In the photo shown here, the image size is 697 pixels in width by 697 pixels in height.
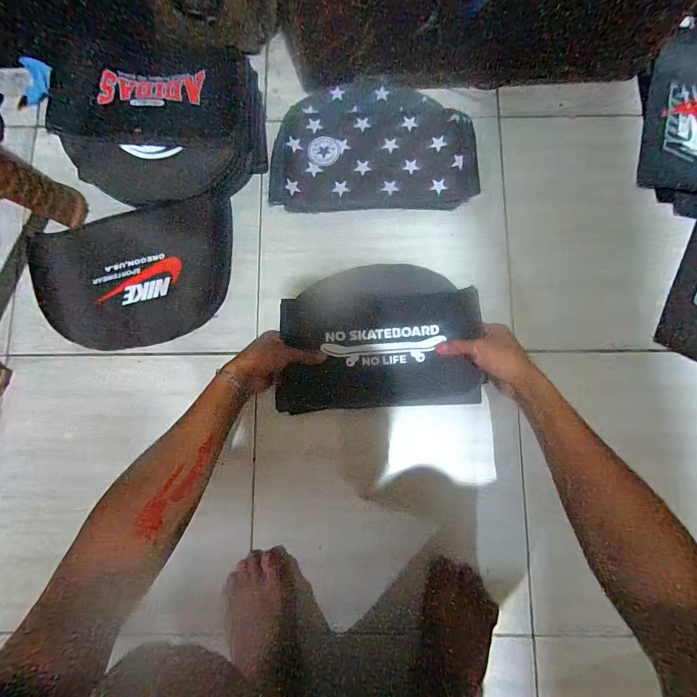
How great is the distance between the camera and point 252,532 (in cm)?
51.7

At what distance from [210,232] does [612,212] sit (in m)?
0.63

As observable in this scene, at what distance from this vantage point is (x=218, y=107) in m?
0.53

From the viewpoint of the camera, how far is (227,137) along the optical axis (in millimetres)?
549

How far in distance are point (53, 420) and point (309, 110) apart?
2.043 feet

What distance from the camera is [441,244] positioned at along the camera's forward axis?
56.6cm

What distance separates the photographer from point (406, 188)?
53.3 cm

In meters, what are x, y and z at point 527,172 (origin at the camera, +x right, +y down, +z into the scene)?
(0.290, -0.286, 0.564)

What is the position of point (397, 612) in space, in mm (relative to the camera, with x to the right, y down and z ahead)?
(69, 367, 484)

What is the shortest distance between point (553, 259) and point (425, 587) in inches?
20.66

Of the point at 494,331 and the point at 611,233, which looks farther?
the point at 611,233

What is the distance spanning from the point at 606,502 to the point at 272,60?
79.0cm

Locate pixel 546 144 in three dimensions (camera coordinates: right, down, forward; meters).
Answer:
(0.324, -0.335, 0.571)

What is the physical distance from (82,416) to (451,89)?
79.9 cm

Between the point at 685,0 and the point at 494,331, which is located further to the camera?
the point at 685,0

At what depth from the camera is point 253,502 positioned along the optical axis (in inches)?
20.74

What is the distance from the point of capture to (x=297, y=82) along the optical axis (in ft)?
1.98

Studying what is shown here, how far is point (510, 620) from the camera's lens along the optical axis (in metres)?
0.49

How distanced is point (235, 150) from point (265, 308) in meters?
0.26

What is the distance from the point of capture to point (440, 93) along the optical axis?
0.59m

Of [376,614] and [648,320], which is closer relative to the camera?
[376,614]
